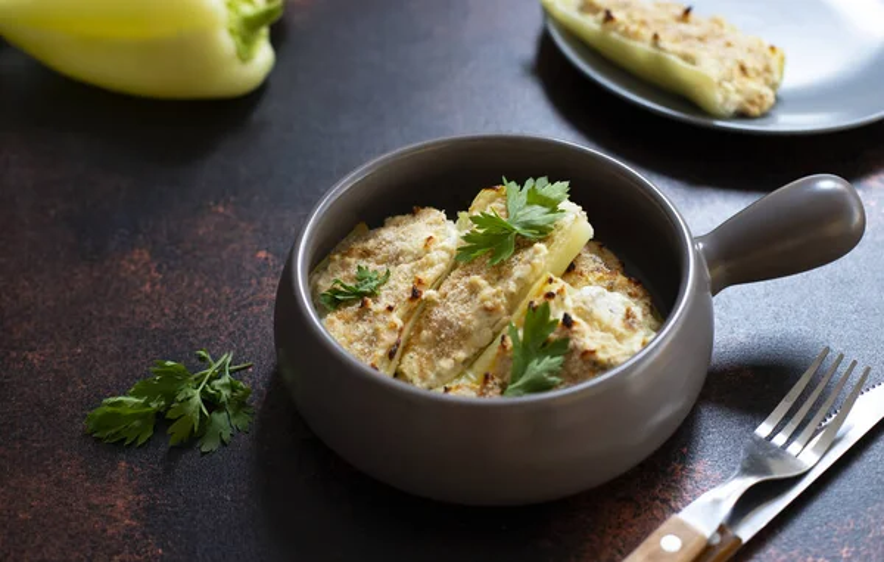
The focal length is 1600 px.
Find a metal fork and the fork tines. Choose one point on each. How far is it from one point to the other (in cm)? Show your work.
Metal fork: at (775, 449), depth: about 54.9 cm
Fork tines: at (806, 409), depth: about 56.0 cm
Gap across the image: about 1.8 cm
Depth gap = 56.0 - 54.9 = 1.1 cm
Distance = sqrt(gap across the image^2 + depth gap^2) = sqrt(1.8^2 + 1.1^2) = 2.1 cm
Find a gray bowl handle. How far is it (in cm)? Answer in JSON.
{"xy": [786, 232], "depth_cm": 56.8}
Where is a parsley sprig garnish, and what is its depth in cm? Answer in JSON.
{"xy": [180, 404], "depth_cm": 57.5}
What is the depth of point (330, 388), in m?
0.522
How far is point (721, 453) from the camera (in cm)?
56.3
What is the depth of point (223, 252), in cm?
66.5
